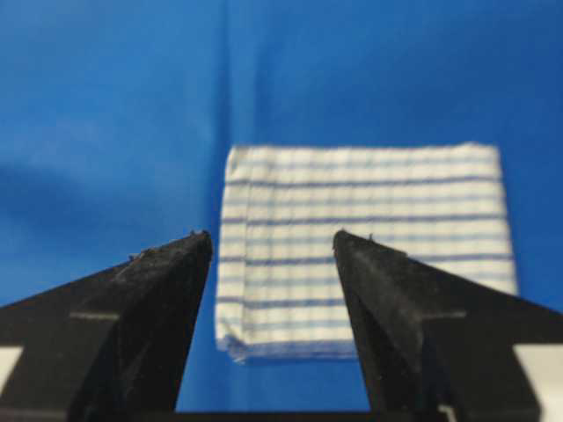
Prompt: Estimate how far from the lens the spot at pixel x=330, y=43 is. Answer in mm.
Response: 422 millimeters.

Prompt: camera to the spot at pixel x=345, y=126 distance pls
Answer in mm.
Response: 395 millimeters.

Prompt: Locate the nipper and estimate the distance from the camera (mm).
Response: I don't see any nipper in this image.

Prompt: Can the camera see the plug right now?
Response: No.

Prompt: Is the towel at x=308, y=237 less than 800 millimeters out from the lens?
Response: Yes.

